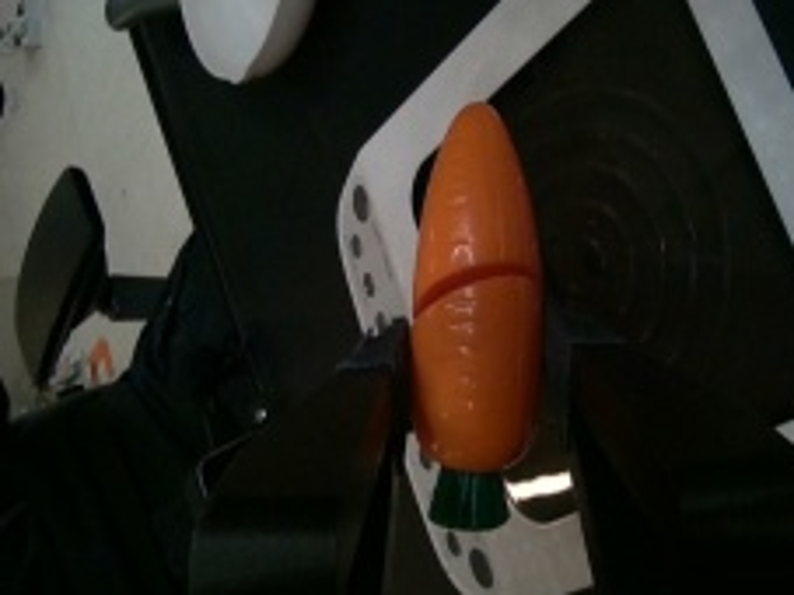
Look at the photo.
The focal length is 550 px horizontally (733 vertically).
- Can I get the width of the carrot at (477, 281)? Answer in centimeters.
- 3.2 centimeters
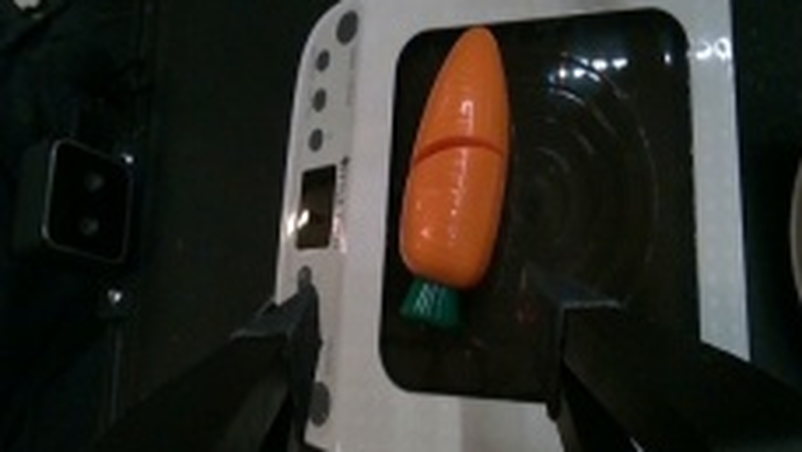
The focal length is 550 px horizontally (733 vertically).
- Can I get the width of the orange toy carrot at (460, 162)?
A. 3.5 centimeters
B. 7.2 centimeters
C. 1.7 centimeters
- A. 3.5 centimeters
